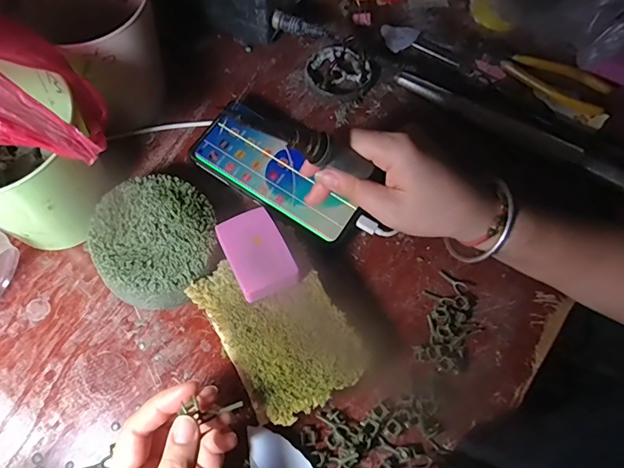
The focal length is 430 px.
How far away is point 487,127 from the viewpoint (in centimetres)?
44.9

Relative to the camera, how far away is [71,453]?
29.4 cm

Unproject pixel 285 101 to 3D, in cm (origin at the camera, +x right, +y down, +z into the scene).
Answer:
(-2.9, -13.5, 44.1)

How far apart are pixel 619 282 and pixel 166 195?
0.357 meters

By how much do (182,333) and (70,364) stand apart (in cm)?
9.1

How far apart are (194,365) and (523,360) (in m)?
0.273

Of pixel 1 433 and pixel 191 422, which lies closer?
pixel 191 422

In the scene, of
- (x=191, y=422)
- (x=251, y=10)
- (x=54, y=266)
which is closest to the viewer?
(x=191, y=422)

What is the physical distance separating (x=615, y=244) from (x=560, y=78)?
0.230 metres

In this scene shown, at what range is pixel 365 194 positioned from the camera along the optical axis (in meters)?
0.318

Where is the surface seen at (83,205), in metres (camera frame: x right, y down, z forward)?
(-0.202, -0.025, 0.360)

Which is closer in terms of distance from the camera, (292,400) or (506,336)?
(292,400)

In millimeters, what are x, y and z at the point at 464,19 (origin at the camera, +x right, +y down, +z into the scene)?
(168, -241, 511)

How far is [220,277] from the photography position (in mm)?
329

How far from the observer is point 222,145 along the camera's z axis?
1.265 feet

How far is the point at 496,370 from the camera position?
1.185 ft

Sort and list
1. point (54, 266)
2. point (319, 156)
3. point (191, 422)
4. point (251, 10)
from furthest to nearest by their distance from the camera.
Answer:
point (251, 10), point (54, 266), point (319, 156), point (191, 422)

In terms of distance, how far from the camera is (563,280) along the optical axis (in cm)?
35.7

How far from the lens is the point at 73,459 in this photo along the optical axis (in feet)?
0.960

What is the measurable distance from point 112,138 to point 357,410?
0.327m

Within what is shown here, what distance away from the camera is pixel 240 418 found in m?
0.318

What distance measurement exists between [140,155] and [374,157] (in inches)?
9.02

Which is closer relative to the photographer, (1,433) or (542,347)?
(1,433)
